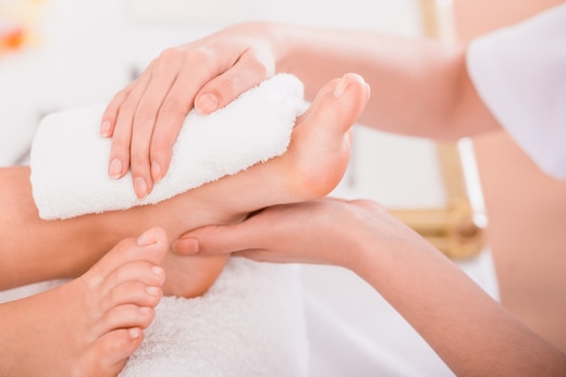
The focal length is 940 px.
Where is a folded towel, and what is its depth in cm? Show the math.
Position in the image: (192, 159)
Opposite edges: (33, 183), (303, 109)
Apparent span = sqrt((303 - 33)**2 + (183 - 109)**2) = 280 px
Actual span ~ 22.0 cm
Distance from the camera = focal length * actual span / apparent span = 940 * 22.0 / 280 = 73.9 cm
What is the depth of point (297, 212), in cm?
77.5
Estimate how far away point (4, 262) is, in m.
0.78
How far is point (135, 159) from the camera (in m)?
0.73
